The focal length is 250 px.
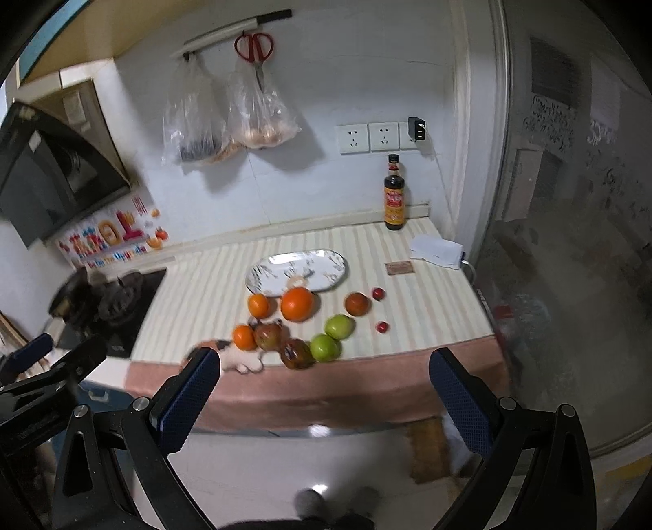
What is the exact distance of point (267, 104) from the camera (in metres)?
0.486

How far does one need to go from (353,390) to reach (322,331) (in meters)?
0.161

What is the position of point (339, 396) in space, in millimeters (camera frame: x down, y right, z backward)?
(235, 29, -464)

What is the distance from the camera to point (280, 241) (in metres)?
0.847

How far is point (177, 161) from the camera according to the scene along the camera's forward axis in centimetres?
52.2

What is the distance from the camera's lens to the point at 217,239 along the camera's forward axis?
0.864m

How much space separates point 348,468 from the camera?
0.923 meters

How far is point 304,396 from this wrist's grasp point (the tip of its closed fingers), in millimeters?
401

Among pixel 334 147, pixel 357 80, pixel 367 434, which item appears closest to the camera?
pixel 357 80

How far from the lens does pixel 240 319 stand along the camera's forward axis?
2.087 feet

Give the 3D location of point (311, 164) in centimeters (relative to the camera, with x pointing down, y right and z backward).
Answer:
(-33.6, -3.9, -69.6)

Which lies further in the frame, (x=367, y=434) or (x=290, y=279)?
(x=367, y=434)

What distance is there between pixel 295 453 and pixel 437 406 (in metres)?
0.820

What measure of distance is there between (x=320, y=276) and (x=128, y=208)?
787 millimetres

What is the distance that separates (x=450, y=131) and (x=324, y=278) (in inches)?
22.62

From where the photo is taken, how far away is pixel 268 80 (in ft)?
1.515

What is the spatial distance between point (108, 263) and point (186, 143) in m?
0.872

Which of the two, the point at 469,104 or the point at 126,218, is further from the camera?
the point at 126,218

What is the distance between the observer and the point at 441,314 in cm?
55.5

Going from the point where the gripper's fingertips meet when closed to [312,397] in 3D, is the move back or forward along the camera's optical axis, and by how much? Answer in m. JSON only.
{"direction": "forward", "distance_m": 0.340}

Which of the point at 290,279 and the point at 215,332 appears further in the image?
the point at 290,279

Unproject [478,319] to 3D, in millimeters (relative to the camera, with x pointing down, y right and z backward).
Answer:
(100, 369, -523)

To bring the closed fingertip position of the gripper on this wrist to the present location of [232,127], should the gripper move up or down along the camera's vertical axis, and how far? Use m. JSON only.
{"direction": "up", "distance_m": 0.424}

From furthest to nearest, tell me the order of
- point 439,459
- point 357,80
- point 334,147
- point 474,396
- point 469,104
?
point 439,459, point 334,147, point 357,80, point 469,104, point 474,396

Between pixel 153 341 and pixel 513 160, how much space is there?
1.122 m

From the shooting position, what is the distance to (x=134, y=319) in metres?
0.688

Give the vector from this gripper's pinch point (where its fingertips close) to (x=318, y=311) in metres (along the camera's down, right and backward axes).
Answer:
(0.046, -0.018, -0.490)
